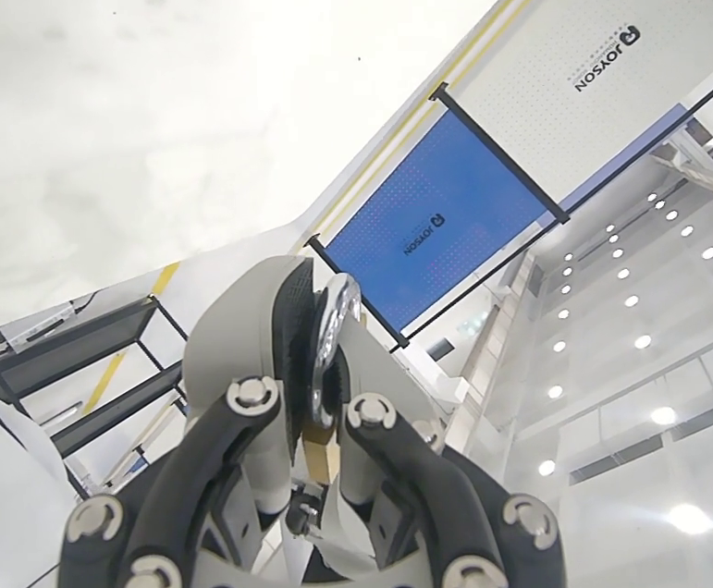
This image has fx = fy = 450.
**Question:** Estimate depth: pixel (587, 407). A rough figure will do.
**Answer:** 9.7 m.

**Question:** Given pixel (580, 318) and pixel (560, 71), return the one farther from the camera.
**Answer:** Pixel (580, 318).

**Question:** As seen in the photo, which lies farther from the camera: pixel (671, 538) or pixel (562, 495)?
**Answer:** Pixel (562, 495).

